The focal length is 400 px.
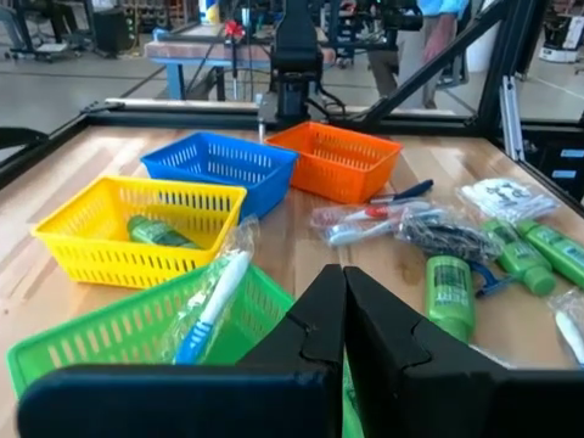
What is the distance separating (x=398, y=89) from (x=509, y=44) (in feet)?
0.618

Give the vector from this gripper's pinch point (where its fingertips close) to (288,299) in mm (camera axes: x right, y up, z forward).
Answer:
(-16, -30, 136)

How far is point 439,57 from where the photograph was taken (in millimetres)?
646

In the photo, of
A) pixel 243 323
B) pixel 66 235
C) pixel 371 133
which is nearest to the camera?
pixel 243 323

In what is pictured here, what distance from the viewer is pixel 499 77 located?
0.659m

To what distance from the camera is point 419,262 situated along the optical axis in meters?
0.386

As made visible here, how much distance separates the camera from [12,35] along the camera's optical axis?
377.8 cm

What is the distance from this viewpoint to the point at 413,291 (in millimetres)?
349

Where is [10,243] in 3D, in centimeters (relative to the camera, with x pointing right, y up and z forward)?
(-27.7, -2.5, 39.4)

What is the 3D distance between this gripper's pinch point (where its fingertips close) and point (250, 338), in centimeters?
19.4

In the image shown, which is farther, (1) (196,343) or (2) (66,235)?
(2) (66,235)

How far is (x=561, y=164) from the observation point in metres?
0.725

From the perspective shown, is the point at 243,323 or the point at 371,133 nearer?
the point at 243,323

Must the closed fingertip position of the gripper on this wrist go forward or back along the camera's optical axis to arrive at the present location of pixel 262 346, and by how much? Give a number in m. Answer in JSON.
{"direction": "back", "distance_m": 0.046}

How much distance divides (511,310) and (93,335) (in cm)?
32.1

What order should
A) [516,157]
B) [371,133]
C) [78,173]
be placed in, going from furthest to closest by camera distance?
[371,133], [516,157], [78,173]

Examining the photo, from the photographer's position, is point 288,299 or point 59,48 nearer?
point 288,299

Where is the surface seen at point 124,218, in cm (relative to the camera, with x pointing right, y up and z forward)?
(-17.0, 0.1, 40.5)

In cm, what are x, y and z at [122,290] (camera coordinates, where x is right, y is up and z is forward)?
(-14.4, -6.0, 33.8)

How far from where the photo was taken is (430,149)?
65.6cm

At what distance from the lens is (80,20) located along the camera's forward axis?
13.037 feet

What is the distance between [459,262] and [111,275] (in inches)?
11.70

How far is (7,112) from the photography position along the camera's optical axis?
9.593ft

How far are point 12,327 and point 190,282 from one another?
5.92 inches

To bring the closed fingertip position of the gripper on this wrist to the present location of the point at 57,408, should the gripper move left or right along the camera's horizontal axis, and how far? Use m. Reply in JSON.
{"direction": "left", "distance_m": 0.035}

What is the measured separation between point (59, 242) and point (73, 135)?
410mm

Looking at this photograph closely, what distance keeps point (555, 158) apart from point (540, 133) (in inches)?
2.48
